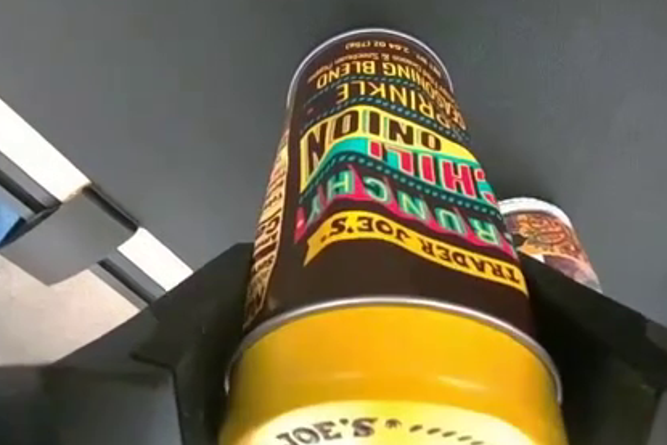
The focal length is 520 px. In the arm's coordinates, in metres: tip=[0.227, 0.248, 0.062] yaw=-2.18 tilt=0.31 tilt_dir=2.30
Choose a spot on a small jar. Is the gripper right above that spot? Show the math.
Small jar: pixel (545, 243)
Going straight down, the gripper lands at: (385, 110)
Offset right in the picture ≈ 0.050 m
Offset up in the picture ≈ -0.030 m
Picture right, in the arm's axes = (cos(yaw), sin(yaw)) = (cos(-2.18), sin(-2.18)) = (-0.572, -0.820)
Picture up, in the arm's axes = (-sin(yaw), cos(yaw)) = (0.820, -0.572)
Move = offset right × picture right + offset up × picture up = 0.050 × (-0.572, -0.820) + (-0.030) × (0.820, -0.572) = (-0.053, -0.024) m
Goal = tip + move = (0.227, 0.248) + (-0.053, -0.024) = (0.174, 0.224) m
Distance to move = √((-0.053)² + (-0.024)²) = 0.058 m
Lined up (within 0.02 m)? 0.058 ≥ 0.02, so no
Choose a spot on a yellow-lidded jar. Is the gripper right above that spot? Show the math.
Yellow-lidded jar: pixel (389, 294)
Going straight down, the gripper lands at: (385, 110)
Offset right in the picture ≈ -0.002 m
Offset up in the picture ≈ 0.029 m, ignoring height (the point only appears below the landing spot because of the viewpoint)
Picture right, in the arm's axes = (cos(yaw), sin(yaw)) = (cos(-2.18), sin(-2.18)) = (-0.572, -0.820)
Picture up, in the arm's axes = (-sin(yaw), cos(yaw)) = (0.820, -0.572)
Move = offset right × picture right + offset up × picture up = -0.002 × (-0.572, -0.820) + 0.029 × (0.820, -0.572) = (0.025, -0.015) m
Goal = tip + move = (0.227, 0.248) + (0.025, -0.015) = (0.252, 0.233) m
Distance to move = √(0.025² + (-0.015)²) = 0.029 m
Lined up (within 0.02 m)? 0.029 ≥ 0.02, so no
